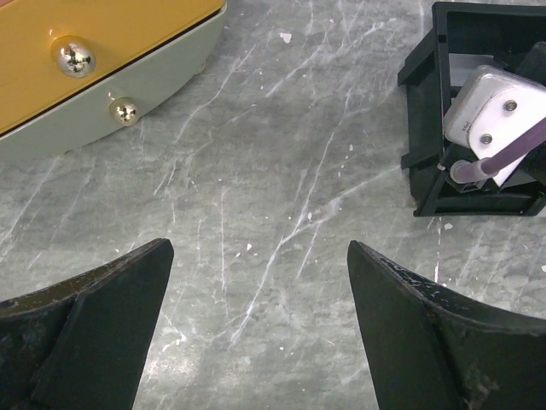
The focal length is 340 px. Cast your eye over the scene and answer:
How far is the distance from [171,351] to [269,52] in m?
0.314

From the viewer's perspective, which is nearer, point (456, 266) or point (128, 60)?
point (128, 60)

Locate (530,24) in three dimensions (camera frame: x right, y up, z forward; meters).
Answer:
(0.232, 0.164, 0.298)

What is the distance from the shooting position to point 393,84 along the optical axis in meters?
0.354

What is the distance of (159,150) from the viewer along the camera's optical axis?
33.1cm

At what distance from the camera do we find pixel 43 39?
185mm

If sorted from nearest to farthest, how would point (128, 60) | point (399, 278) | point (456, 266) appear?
point (399, 278)
point (128, 60)
point (456, 266)

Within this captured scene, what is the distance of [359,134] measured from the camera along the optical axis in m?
0.346

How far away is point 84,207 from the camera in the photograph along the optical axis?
1.054 ft

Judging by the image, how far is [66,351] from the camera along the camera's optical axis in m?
0.080

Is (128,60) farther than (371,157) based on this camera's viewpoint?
No

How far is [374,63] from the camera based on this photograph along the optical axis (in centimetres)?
35.5

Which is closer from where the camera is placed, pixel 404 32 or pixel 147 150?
pixel 147 150

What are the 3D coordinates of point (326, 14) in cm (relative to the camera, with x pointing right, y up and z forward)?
(5.8, 20.7, 35.6)

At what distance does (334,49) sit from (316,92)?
5.2 cm

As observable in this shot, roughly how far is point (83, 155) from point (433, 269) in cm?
36.8

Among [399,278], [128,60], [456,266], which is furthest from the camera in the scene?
[456,266]

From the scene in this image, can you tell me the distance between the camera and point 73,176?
1.061ft

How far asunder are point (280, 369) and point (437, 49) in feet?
1.043

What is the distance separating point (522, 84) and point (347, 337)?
0.827ft

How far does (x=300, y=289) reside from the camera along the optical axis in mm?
327

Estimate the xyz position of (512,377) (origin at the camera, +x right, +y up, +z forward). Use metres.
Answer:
(0.041, -0.029, 0.056)

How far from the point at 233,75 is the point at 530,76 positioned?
249mm
